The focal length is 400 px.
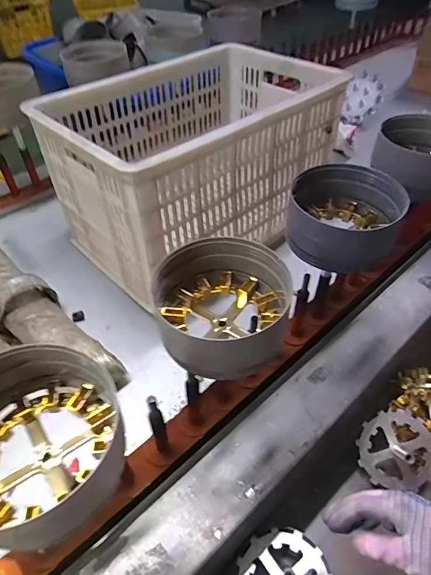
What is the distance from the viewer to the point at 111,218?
603 millimetres

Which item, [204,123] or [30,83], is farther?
[204,123]

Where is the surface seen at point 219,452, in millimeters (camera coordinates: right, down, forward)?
(6, 218, 533)

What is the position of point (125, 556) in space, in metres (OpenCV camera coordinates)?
(-0.100, 0.300, 0.451)

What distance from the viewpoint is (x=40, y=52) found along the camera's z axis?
191.6 centimetres

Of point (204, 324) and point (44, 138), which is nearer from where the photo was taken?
point (204, 324)

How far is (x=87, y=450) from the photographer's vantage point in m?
0.34

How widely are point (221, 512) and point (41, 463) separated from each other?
9.50 inches

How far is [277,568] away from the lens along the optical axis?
531mm

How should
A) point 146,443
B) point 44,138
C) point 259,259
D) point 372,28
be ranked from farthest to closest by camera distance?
point 372,28 → point 44,138 → point 146,443 → point 259,259

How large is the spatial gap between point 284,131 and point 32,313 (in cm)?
49.9

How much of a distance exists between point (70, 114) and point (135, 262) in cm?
29.1

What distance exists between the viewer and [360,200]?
55.1 centimetres

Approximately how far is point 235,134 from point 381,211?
0.23 metres

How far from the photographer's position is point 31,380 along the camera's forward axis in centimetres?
36.1

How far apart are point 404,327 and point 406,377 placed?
11.5cm

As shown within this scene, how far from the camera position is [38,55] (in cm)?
193.6

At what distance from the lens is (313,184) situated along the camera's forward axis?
21.12 inches

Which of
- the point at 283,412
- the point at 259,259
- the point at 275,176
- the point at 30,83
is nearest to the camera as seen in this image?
the point at 259,259

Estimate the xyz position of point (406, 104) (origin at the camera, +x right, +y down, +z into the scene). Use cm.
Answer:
(69.2, -66.0, 146.2)

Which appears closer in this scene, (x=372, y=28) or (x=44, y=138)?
(x=44, y=138)

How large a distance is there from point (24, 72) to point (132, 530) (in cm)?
82.4

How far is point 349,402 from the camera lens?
0.57m
